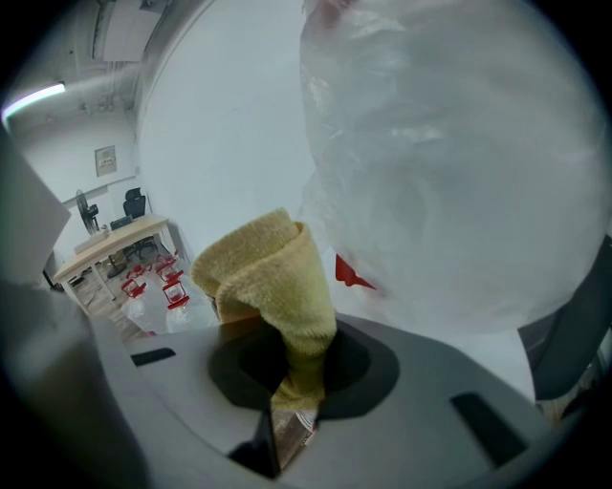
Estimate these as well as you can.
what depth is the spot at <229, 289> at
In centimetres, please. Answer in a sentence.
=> From the lens, the spot at <229, 289> is about 6.5 cm away.
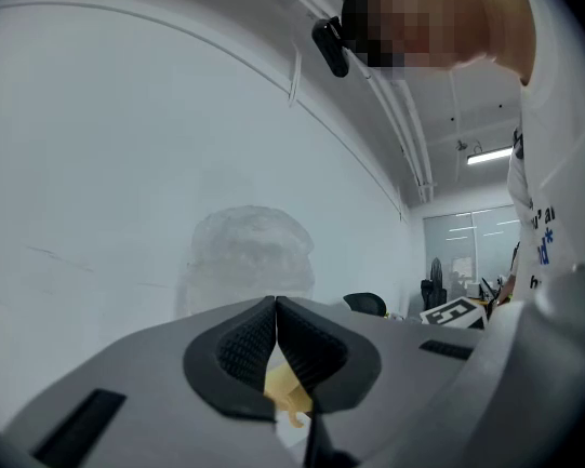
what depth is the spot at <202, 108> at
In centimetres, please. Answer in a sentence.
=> From the lens, the spot at <202, 108> is about 38.7 cm away.
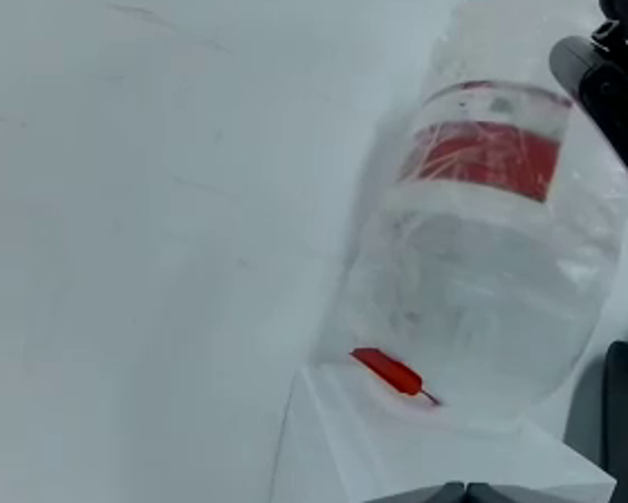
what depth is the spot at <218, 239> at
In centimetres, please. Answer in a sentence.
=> From the lens, the spot at <218, 239> is about 37.1 cm away.
